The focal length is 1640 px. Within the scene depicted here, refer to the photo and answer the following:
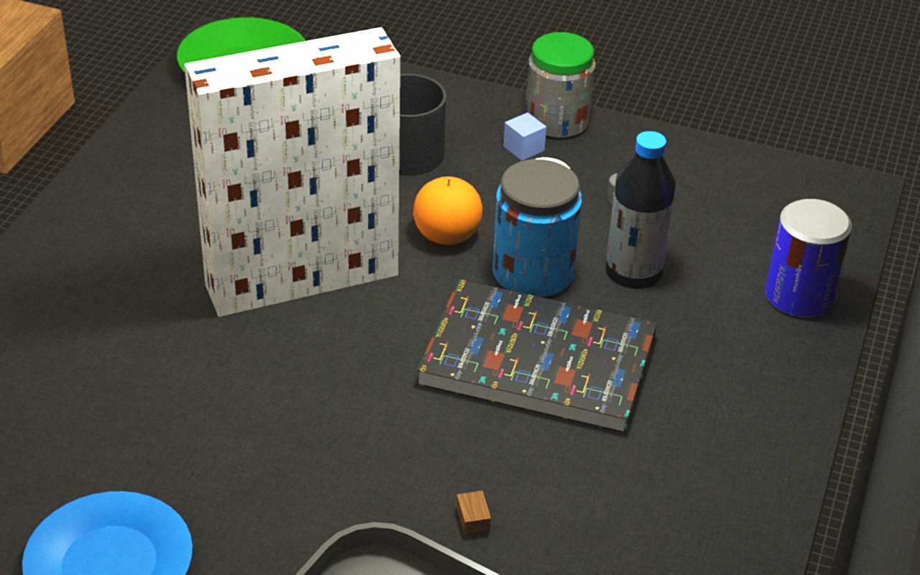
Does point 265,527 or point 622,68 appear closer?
point 265,527

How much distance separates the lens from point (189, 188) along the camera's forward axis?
1.895 meters

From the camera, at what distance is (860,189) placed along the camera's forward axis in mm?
1934

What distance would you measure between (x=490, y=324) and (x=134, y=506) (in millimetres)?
417

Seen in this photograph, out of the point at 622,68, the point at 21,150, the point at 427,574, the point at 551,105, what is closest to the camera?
the point at 427,574

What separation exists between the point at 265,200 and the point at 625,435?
43.1 centimetres

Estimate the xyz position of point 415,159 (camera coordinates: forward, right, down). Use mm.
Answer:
(1912, -52, -149)

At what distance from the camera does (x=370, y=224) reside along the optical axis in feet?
5.672

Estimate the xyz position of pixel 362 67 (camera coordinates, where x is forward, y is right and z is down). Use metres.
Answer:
(1.596, -0.095, -0.214)

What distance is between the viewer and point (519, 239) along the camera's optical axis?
1.717 m

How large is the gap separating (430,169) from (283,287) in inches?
11.12

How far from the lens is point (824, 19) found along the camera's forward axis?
13.070ft

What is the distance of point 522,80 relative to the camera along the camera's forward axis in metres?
3.747

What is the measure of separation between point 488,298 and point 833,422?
378 millimetres

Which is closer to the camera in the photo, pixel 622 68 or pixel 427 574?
pixel 427 574

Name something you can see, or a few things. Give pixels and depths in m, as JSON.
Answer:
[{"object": "bottle", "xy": [641, 215], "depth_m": 1.720}, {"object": "jar", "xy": [537, 228], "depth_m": 1.700}]

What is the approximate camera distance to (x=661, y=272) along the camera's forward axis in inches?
70.67

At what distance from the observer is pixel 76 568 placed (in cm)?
147.0
